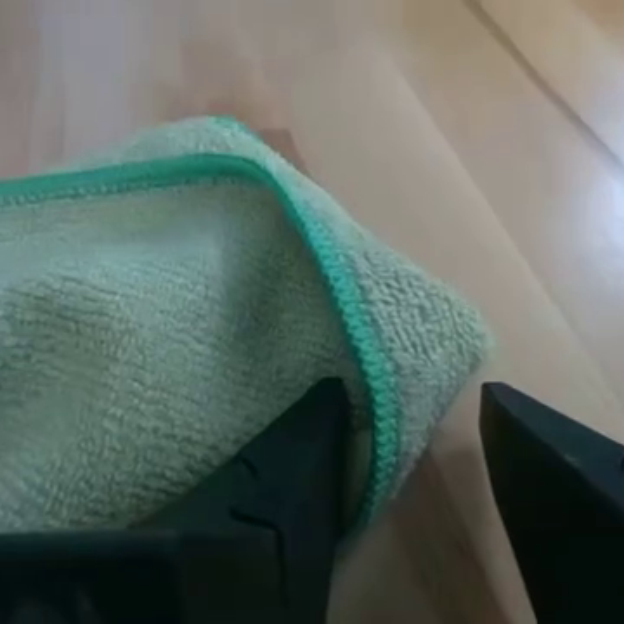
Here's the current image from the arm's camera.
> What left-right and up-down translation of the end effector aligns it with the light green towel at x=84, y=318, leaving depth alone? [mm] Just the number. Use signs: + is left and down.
+64, -17
